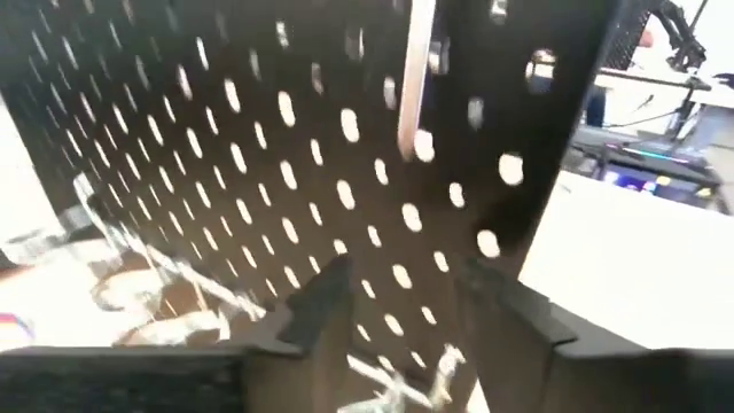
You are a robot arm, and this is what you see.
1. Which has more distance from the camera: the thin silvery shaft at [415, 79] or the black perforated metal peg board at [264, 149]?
the black perforated metal peg board
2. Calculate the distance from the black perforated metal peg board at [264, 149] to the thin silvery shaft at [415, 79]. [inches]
2.5 inches
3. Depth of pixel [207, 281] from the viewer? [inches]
7.7 inches
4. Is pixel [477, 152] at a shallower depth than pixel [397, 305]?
yes
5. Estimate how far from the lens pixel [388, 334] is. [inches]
6.0 inches
